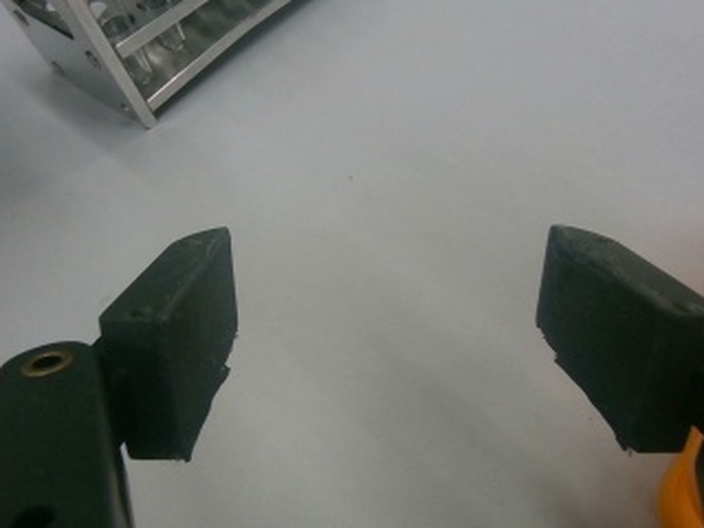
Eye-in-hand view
Input: If I'm looking through this camera, how far away is the spot at pixel (663,225) in centimetres?
Output: 17.5 centimetres
Input: The spot at pixel (628,31) vs the spot at pixel (95,370): is the first one farther from the camera?
Output: yes
Input: Relative to the camera, is the spot at pixel (342,71) nearer than the spot at pixel (566,469)?
Output: no
Input: closest to cam between the spot at pixel (555,348) and the spot at pixel (320,73)?
Output: the spot at pixel (555,348)
Input: Between the spot at pixel (628,31) and the spot at pixel (566,469), what's the distance in centimetres?
Output: 21.5 centimetres
